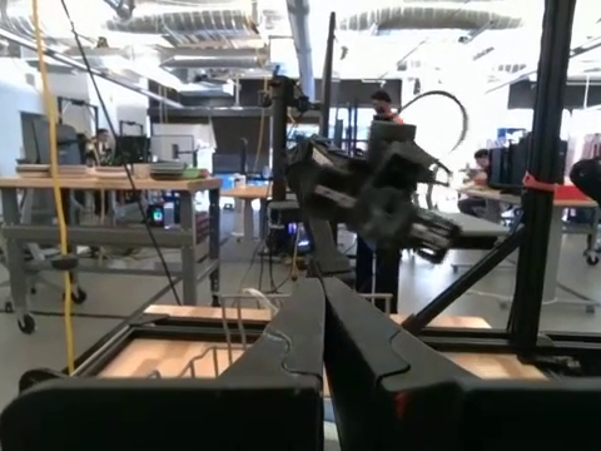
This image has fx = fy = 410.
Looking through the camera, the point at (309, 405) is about 35 mm away.
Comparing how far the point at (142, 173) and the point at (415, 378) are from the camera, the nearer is the point at (415, 378).
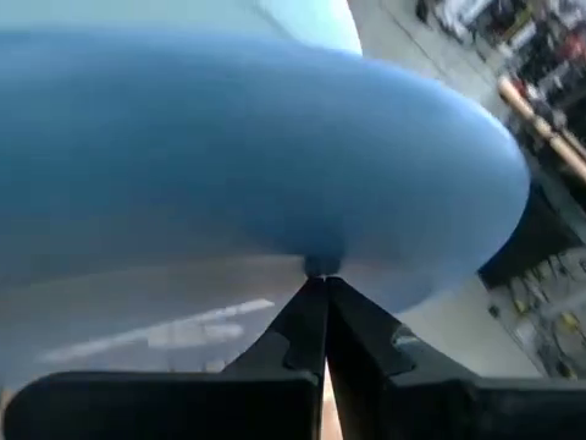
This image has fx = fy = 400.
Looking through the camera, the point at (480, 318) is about 2157 mm away.
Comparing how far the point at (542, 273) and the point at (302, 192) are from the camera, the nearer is the point at (302, 192).
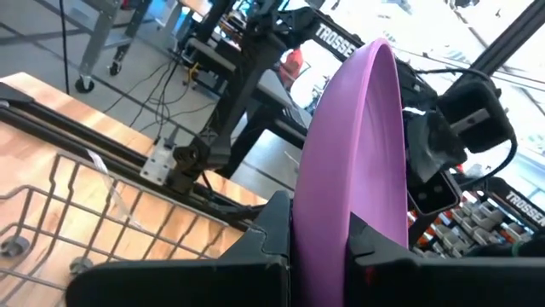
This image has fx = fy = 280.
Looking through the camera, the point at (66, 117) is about 567 mm away.
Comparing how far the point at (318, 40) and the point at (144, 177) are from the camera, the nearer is the point at (318, 40).
